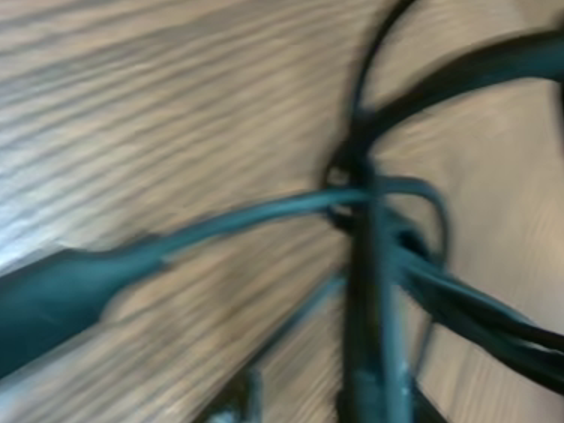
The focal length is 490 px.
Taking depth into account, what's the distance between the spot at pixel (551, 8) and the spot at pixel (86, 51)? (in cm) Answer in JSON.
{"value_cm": 80.9}
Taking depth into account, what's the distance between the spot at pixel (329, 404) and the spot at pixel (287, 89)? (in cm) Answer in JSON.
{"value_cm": 18.2}
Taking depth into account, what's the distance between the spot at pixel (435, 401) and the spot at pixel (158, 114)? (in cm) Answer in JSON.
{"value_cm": 23.2}
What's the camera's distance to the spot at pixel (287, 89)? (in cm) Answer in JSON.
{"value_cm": 30.0}
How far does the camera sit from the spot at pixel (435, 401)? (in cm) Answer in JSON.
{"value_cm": 29.5}
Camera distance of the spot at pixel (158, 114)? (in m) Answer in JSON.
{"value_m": 0.230}
